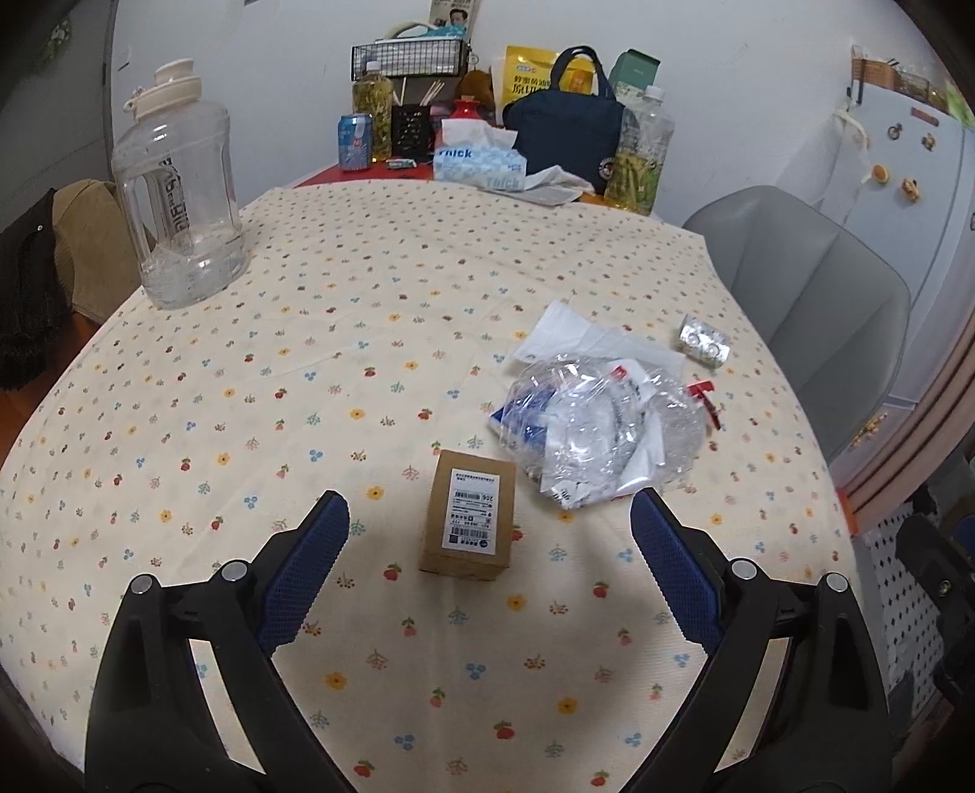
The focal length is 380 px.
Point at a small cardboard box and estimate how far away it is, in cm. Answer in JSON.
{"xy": [472, 494], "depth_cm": 13.9}
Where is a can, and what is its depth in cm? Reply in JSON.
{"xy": [353, 127], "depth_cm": 51.9}
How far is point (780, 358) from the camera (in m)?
0.51
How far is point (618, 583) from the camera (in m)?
0.14
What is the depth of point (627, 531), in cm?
16.3
